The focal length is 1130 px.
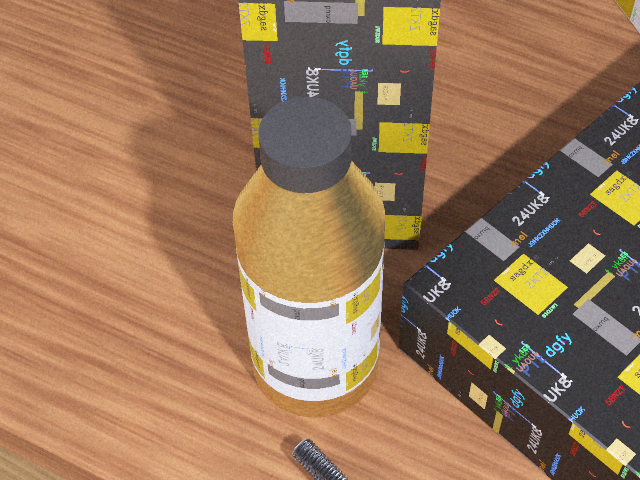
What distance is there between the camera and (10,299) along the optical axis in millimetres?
507

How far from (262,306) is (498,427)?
0.117 metres

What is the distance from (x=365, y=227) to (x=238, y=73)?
22.1cm

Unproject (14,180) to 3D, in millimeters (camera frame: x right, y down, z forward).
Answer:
(-147, -29, 546)

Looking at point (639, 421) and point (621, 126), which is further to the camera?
point (621, 126)

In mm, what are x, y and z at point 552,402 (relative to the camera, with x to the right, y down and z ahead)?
(85, 59, 414)

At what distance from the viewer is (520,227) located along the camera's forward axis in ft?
1.508

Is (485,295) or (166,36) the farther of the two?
(166,36)

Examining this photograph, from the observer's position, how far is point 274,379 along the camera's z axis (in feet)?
1.489

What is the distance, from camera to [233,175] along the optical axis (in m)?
0.546

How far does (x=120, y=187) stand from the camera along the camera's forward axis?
1.780 feet

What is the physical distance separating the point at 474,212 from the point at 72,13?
24.7 cm

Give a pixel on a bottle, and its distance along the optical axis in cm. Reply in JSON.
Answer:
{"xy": [311, 262], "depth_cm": 38.2}

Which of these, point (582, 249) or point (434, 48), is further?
point (582, 249)

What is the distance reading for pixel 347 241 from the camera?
0.383m

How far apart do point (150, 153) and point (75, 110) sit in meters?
0.050

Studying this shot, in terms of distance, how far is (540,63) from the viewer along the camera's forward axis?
584 mm

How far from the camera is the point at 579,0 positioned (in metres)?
0.611
